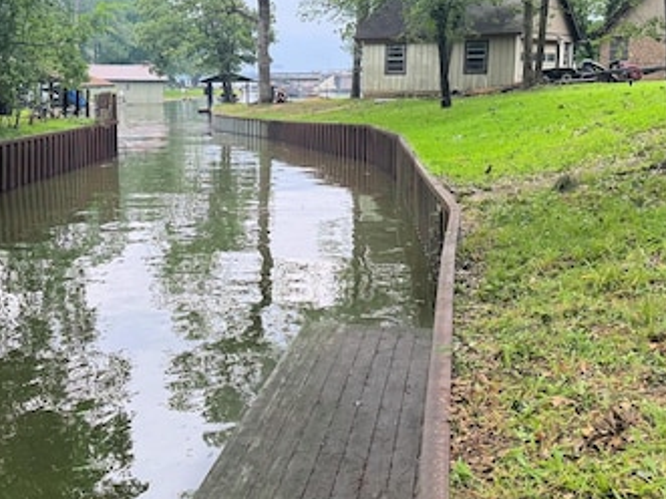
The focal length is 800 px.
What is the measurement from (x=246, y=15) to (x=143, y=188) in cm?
3164

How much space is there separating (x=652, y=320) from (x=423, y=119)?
72.4ft

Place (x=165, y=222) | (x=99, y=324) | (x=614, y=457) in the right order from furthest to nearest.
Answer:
(x=165, y=222)
(x=99, y=324)
(x=614, y=457)

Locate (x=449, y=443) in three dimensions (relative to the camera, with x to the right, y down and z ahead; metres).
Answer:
(0.55, 0.93, 3.96)

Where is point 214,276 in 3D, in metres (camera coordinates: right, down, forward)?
(-1.62, 0.36, 10.80)

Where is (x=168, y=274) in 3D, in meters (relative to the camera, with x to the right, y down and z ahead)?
(-2.28, 0.34, 10.87)

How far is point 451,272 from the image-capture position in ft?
23.5

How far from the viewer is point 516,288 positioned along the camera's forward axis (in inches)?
267

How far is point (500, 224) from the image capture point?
9478mm

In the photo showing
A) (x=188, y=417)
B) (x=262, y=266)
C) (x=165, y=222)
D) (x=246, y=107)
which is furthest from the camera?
(x=246, y=107)

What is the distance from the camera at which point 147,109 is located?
76.0m

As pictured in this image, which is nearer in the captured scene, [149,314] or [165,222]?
[149,314]

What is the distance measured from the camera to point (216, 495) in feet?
15.4

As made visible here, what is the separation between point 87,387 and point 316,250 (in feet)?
20.2

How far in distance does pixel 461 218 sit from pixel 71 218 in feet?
28.8

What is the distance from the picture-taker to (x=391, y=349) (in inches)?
285

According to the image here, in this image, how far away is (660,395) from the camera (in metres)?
4.40

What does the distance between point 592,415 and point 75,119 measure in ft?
113

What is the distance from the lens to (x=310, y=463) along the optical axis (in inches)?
201

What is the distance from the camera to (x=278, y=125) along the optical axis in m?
36.2

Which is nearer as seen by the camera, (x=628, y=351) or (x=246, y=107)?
(x=628, y=351)

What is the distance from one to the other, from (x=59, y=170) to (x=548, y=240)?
18848 mm

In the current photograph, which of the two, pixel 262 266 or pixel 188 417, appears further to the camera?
pixel 262 266
